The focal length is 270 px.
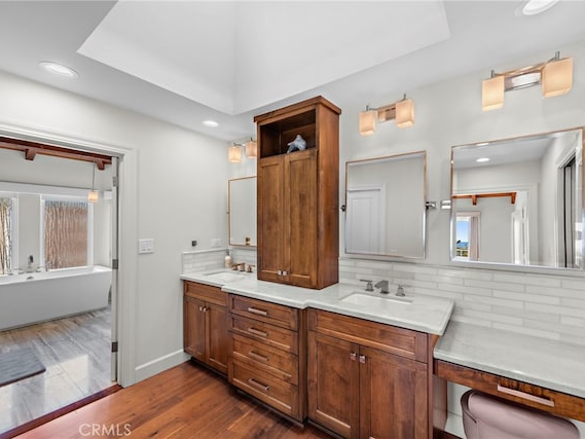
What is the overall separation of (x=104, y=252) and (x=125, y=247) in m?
3.78

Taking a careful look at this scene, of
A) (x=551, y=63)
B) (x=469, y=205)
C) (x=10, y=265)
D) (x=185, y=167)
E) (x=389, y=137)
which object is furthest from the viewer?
(x=10, y=265)

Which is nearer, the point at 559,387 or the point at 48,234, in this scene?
the point at 559,387

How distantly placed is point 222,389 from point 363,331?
1587 millimetres

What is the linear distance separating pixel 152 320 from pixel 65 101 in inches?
82.4

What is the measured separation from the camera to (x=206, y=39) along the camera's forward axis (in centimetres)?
218

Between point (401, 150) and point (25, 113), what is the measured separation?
2.88 metres

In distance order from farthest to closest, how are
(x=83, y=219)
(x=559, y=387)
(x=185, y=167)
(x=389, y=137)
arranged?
(x=83, y=219) → (x=185, y=167) → (x=389, y=137) → (x=559, y=387)

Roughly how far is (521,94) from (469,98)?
0.30m

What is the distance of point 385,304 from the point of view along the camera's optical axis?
6.21ft

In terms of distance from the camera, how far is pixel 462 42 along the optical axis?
160cm

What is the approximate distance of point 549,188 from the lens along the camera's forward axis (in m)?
1.64

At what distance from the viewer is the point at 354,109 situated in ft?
8.03

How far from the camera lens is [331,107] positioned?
2335 millimetres

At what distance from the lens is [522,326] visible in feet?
5.50

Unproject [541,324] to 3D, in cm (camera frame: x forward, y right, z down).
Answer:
(163, 155, 65)

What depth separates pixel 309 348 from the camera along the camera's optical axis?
1.93m

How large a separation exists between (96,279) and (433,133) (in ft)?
17.8

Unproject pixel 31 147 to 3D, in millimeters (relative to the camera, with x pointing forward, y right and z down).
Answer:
(3674, -3477, -961)

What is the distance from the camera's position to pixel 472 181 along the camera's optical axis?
187 centimetres

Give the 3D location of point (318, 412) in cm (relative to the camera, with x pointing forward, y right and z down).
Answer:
(188, 19, 136)

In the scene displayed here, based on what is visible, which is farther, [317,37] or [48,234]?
[48,234]

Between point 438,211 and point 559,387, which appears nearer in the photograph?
point 559,387
